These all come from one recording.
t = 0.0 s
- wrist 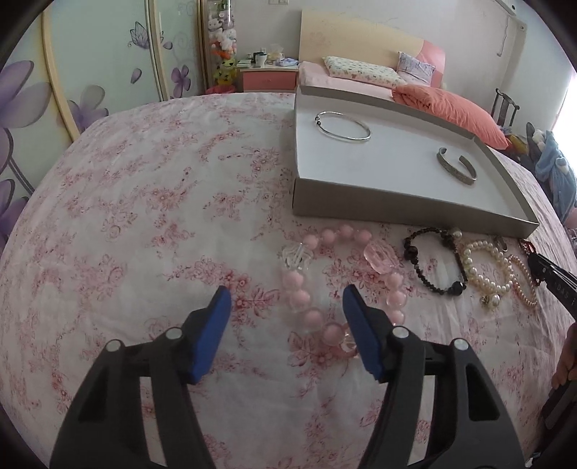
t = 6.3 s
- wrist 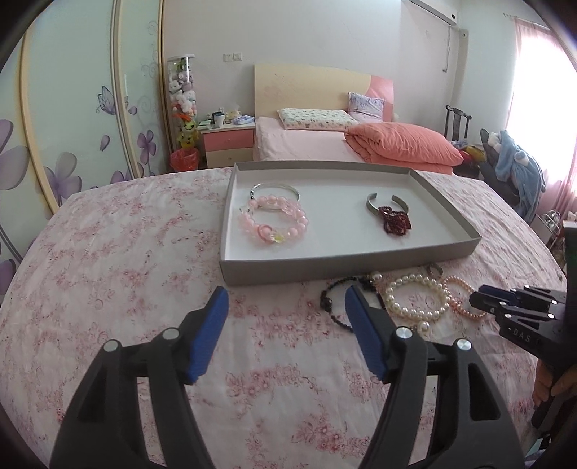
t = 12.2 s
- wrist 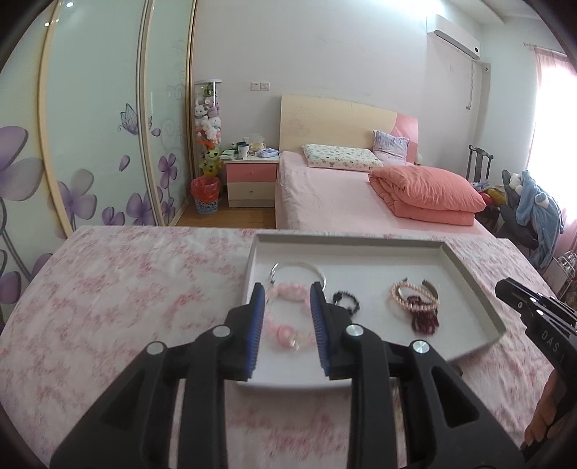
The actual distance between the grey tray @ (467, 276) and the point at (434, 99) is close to 2623 mm.
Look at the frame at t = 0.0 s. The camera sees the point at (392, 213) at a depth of 150 mm.
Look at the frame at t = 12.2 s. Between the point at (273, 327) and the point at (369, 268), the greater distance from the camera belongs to the point at (369, 268).
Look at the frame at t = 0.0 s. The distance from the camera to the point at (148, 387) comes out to 85 mm.
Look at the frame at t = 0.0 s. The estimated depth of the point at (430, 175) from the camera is 206 mm.
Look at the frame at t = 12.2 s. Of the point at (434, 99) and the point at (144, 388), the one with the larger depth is the point at (434, 99).
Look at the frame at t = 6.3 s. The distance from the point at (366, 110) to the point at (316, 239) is 2171 mm.
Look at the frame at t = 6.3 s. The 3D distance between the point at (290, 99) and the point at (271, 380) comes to 2191 mm.
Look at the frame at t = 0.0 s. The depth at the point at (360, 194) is 137 mm.
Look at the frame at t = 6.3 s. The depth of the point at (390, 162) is 1112 mm.
